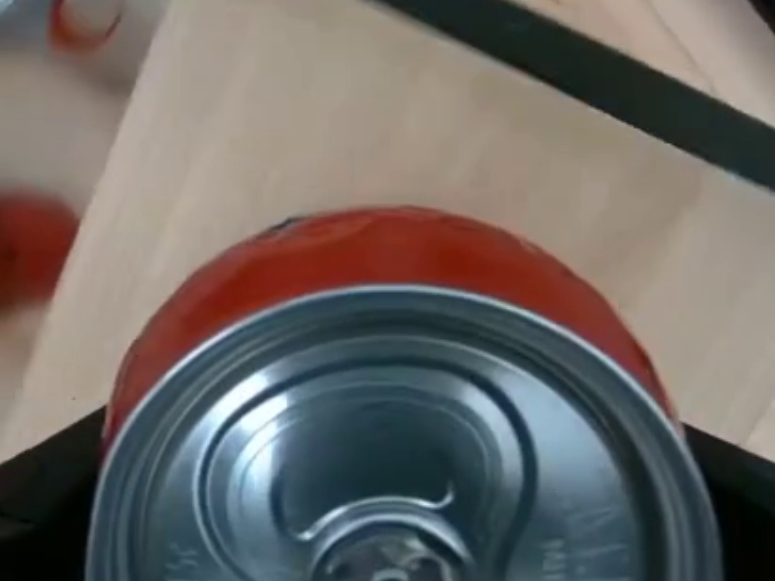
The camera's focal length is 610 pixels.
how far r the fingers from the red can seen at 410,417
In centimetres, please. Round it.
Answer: 4 cm
